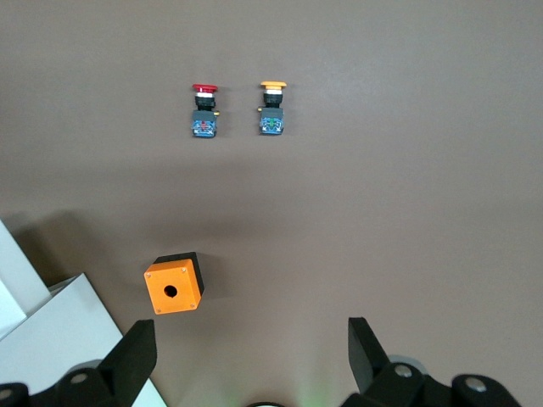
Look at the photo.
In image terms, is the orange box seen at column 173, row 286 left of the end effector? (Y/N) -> Y
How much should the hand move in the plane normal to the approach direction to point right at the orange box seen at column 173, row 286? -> The gripper should go 14.7 cm left and 11.3 cm down.
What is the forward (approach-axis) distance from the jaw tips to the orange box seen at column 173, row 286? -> About 35.5 cm, forward only.
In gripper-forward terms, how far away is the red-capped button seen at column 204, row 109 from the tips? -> 35.8 cm in the pointing direction.
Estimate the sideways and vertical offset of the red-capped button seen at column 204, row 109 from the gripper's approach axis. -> Go 9.2 cm left and 16.4 cm up.
